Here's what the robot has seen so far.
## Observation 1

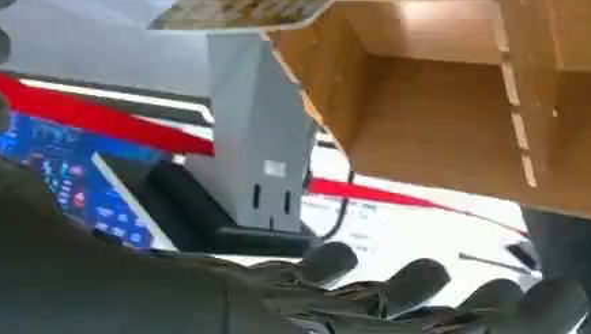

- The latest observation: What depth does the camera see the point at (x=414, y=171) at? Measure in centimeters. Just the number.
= 26.9
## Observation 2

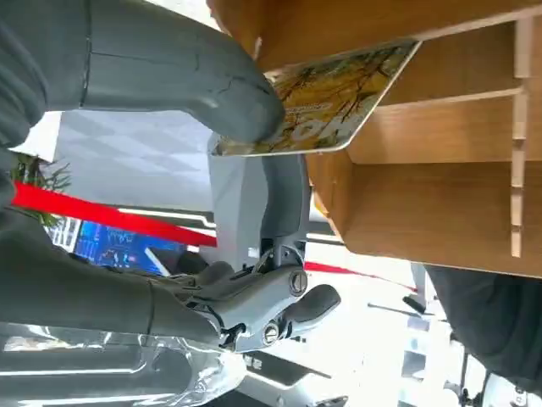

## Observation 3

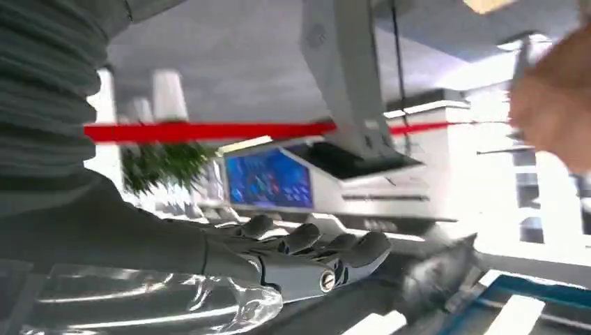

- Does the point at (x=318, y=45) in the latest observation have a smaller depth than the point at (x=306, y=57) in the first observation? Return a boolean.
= False
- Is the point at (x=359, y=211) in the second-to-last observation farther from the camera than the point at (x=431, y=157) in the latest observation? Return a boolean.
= False
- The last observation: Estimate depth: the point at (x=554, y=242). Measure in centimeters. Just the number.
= 454.8
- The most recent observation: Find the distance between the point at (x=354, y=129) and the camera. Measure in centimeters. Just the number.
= 102.9
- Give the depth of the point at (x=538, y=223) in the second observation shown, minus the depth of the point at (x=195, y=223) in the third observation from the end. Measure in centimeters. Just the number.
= -93.5
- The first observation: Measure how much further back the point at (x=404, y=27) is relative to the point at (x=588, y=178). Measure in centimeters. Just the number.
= 3.9
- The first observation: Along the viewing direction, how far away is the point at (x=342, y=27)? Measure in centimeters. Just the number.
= 27.3
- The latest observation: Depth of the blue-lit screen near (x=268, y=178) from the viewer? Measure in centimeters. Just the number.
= 781.1
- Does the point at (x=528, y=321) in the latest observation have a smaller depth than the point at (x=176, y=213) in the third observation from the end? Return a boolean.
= False
